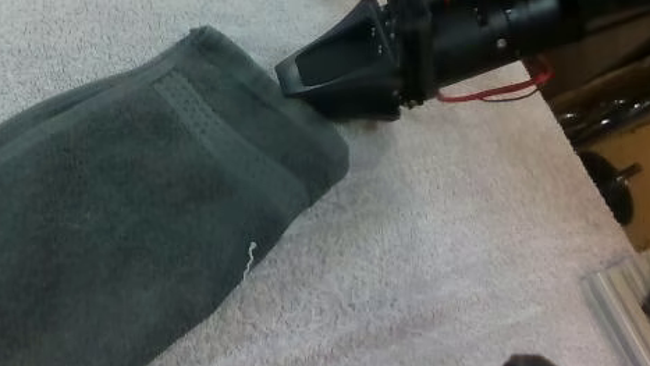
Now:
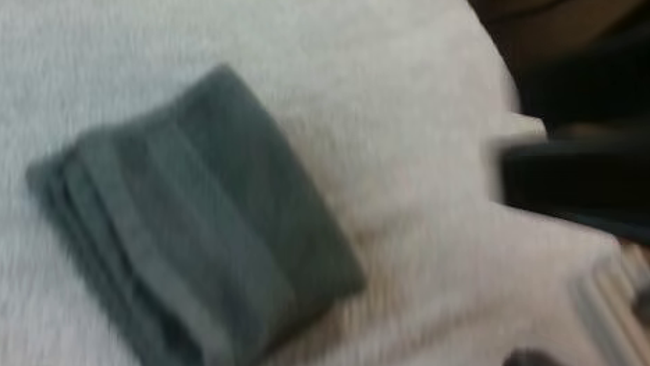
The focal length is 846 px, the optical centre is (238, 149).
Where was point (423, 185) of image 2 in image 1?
[440, 177]
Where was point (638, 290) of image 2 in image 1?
[649, 290]
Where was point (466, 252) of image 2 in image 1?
[481, 243]
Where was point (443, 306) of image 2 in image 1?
[455, 292]
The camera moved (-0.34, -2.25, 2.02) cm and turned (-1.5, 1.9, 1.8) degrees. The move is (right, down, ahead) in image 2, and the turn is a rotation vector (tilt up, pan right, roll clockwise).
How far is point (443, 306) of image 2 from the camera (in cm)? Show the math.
In image 1: (455, 292)
Lens distortion: small
With the camera's turn undone = (455, 292) rotated by (1.5, -1.9, -1.8) degrees = (429, 262)
Disparity in y = 262 − 306 = -44 px
Pixels from centre = 262 − 149 = 113 px
Depth = (focal length × move down − pixels from centre × move ahead) / disparity = (846 × (-2.25) − 113 × 2.02) / (-44) = (-1903.5 − 228.26) / (-44) = -2131.76 / (-44) = 48.4 cm
